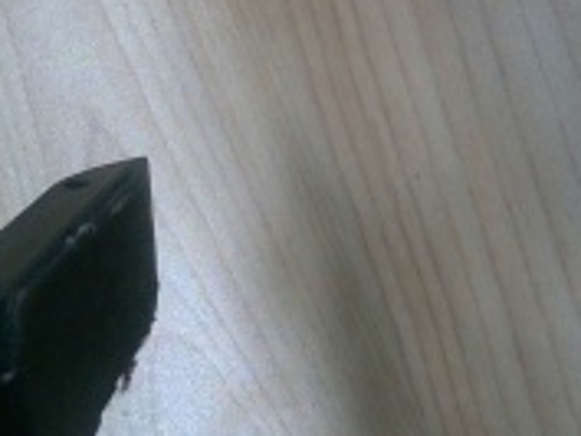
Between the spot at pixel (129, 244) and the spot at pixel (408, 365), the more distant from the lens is the spot at pixel (408, 365).
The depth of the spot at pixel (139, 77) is 6.1 inches.
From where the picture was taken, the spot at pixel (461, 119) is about 5.9 inches away.
